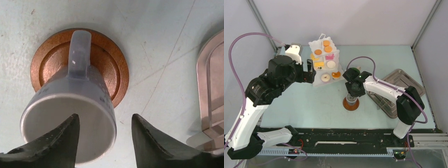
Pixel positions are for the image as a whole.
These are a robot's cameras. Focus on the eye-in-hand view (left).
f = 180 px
Q1. hand lined up w/ the brown saucer at column 111, row 67 to within 2 cm?
A) No B) Yes
A1. B

Q2. How far ahead of the fingertips, along the approach axis, is the brown saucer at column 111, row 67?
A) 6.8 cm B) 12.0 cm
A2. A

